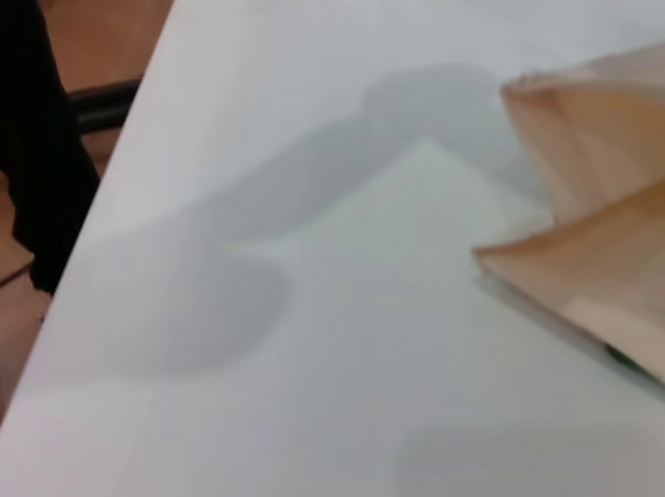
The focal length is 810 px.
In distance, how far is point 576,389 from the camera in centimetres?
33.9

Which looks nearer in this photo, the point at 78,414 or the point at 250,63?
the point at 78,414

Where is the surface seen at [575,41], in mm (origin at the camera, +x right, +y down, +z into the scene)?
(158, -135, 524)

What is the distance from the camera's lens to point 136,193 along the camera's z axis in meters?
0.475

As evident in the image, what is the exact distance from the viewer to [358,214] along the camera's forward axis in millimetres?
434

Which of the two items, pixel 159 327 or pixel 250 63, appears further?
pixel 250 63

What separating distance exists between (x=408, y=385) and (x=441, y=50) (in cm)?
27.5

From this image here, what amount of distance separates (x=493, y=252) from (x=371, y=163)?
10.4 cm

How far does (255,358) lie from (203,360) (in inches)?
0.95

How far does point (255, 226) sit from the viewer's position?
0.438 meters

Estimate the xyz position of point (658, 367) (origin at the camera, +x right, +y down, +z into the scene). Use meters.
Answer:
(0.134, 0.049, 0.333)

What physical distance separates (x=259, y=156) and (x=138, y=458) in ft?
0.662

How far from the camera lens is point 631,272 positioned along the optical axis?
1.219 ft

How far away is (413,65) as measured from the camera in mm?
535

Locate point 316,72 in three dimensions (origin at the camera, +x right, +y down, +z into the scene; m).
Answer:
(-0.011, -0.119, 0.546)

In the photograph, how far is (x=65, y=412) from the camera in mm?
364

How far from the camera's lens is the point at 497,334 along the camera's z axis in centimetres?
36.5

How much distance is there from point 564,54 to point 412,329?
9.49 inches

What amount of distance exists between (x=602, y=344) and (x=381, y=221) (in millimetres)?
131

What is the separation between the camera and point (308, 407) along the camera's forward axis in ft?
1.151
